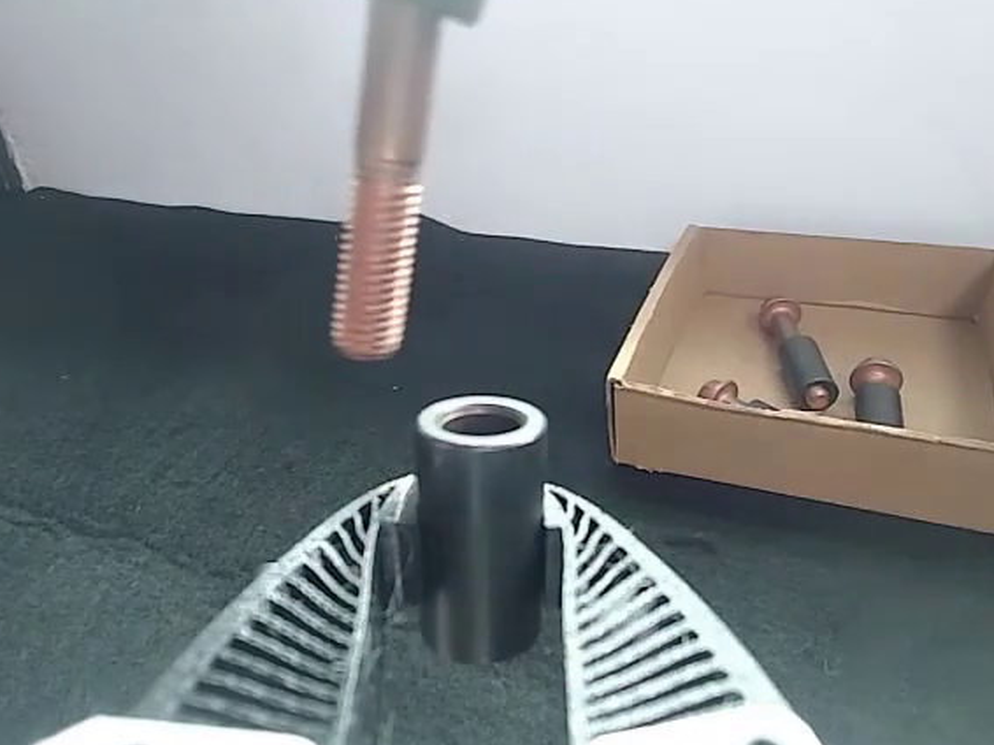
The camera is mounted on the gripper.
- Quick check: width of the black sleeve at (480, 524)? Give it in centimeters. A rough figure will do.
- about 2 cm
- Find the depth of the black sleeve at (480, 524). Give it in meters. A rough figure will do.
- about 0.12 m
